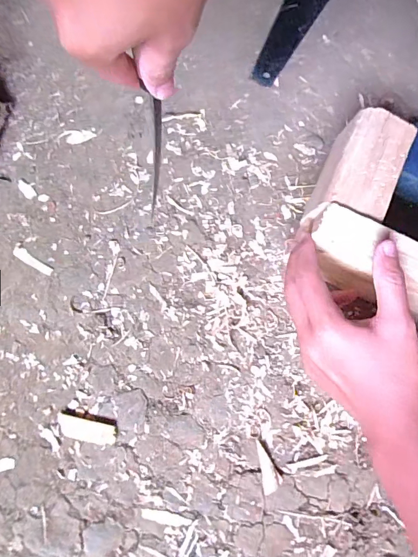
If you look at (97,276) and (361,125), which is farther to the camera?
(97,276)

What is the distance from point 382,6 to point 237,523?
625 mm

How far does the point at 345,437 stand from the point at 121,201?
0.348 metres

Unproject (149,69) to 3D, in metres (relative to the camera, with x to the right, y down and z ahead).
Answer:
(-0.035, -0.121, 0.226)

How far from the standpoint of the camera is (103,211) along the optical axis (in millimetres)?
439

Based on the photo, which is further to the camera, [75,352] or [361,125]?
[75,352]

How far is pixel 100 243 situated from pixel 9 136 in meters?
0.178

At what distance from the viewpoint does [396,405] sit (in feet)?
0.894

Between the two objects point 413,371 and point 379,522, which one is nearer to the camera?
point 413,371

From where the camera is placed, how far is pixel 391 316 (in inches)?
11.02

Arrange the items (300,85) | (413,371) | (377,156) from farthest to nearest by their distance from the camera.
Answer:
1. (300,85)
2. (377,156)
3. (413,371)

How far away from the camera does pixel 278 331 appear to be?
1.356 ft

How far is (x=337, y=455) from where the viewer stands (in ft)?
1.291

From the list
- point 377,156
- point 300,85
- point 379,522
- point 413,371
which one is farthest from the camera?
point 300,85

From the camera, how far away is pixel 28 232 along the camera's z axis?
432mm

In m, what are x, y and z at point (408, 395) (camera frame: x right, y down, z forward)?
(0.139, 0.081, 0.271)

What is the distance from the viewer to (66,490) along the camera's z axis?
1.218ft

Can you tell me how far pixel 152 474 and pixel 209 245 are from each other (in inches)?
9.42

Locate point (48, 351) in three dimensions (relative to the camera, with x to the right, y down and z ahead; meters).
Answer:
(-0.167, 0.076, 0.405)

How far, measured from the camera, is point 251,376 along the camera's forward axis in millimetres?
401

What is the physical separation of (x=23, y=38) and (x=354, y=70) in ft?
1.377

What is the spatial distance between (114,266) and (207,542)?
286 mm

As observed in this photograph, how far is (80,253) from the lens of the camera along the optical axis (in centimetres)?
42.6
